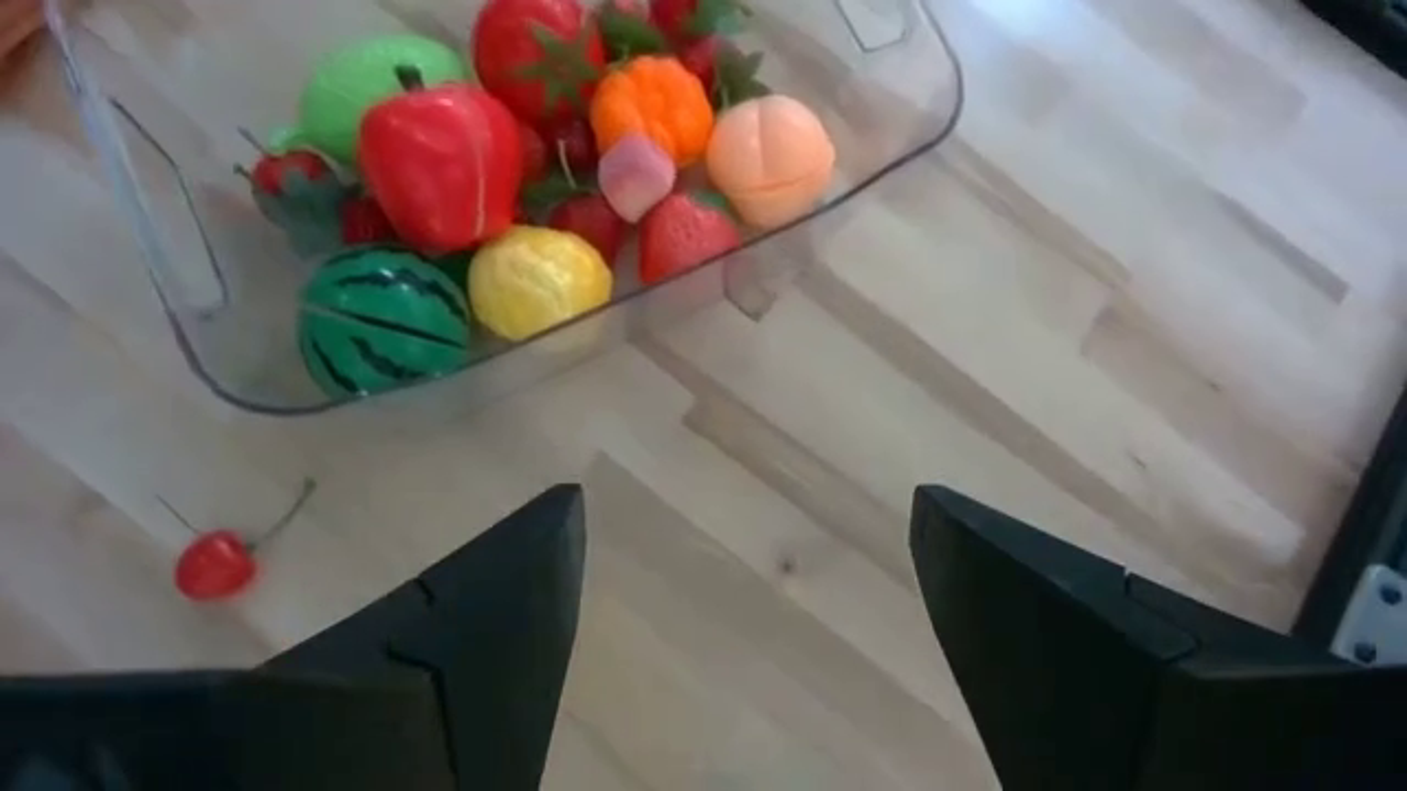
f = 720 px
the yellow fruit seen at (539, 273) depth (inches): 10.4
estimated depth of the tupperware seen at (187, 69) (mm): 316
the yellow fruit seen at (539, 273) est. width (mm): 51
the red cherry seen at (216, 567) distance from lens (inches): 10.1
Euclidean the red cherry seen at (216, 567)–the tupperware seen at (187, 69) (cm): 22.2
